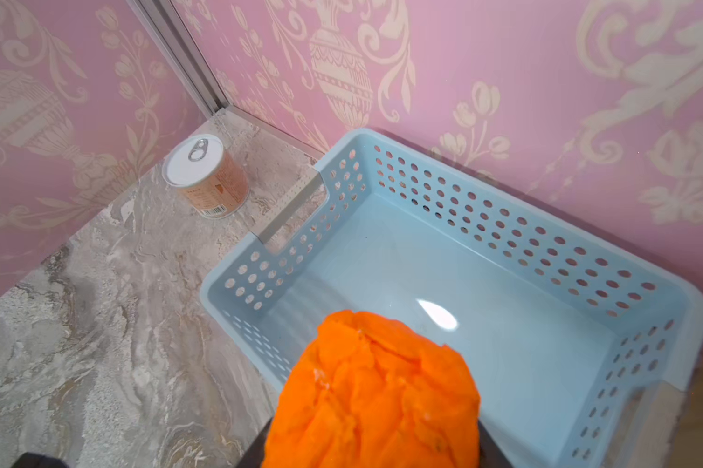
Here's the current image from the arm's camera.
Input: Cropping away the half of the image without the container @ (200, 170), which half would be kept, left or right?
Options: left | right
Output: left
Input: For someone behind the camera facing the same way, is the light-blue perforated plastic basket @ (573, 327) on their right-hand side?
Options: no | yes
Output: yes
